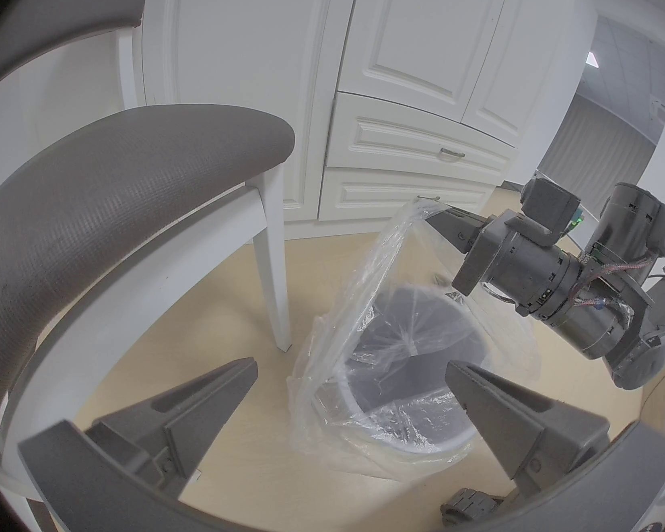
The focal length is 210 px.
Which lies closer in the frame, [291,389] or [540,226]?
[540,226]

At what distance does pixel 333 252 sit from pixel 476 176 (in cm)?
61.3

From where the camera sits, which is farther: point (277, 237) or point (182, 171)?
point (277, 237)

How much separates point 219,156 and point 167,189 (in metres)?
0.032

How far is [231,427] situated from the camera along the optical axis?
32.5 centimetres

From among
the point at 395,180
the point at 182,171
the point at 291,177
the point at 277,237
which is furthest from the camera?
the point at 395,180

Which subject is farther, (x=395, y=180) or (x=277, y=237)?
(x=395, y=180)

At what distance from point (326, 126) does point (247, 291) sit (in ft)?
1.490

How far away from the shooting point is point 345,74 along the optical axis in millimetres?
338

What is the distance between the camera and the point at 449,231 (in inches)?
6.54

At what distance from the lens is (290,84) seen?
1.093ft

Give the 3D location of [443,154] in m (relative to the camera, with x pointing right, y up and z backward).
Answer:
(0.334, 0.342, -0.535)

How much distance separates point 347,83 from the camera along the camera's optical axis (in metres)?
0.354

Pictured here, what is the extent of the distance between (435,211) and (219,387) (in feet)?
0.641

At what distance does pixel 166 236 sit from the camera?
0.109 m

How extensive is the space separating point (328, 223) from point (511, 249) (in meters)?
0.589

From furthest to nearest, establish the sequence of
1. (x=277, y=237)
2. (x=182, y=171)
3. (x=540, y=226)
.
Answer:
(x=277, y=237), (x=540, y=226), (x=182, y=171)

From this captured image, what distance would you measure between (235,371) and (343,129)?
1.655 feet

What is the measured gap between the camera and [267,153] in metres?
0.115

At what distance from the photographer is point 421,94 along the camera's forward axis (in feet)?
1.296

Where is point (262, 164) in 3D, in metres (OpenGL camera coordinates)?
(-0.044, 0.062, -0.117)

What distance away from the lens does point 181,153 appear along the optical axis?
80 millimetres

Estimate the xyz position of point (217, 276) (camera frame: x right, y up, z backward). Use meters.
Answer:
(-0.326, -0.030, -0.551)
